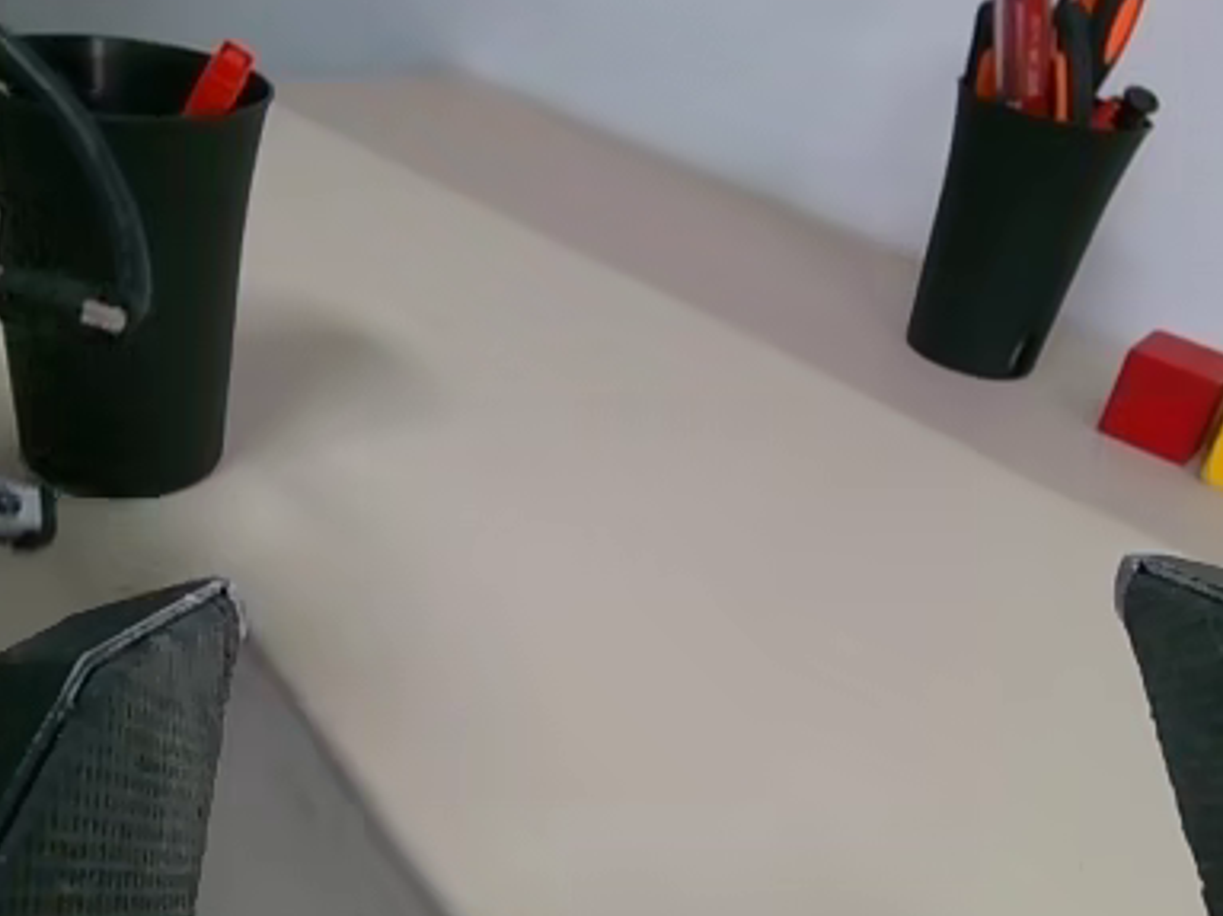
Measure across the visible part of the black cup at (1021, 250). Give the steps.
Real span ≈ 11.2 cm
Edges: (992, 379), (1052, 121)
Apparent span = √((1052 - 992)² + (379 - 121)²) = 265 px
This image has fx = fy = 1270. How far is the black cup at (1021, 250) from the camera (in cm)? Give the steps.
Depth = focal length × real span / apparent span = 1270 × 11.2 / 265 = 53.7 cm
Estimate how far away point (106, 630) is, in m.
0.083
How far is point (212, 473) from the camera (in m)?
0.382
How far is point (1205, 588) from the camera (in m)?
0.089
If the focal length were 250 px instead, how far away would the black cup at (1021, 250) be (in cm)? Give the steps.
Depth = focal length × real span / apparent span = 250 × 11.2 / 265 = 10.6 cm
